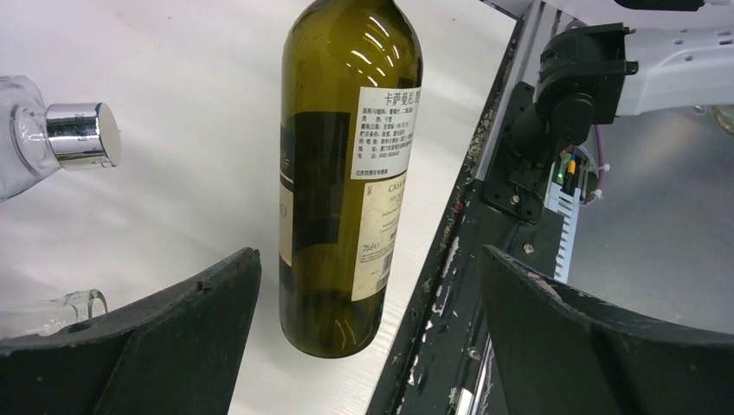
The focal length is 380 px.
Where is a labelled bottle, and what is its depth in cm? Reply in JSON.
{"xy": [352, 60], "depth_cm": 16.8}
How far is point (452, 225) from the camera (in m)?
0.390
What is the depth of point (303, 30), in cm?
17.5
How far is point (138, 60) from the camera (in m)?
0.378
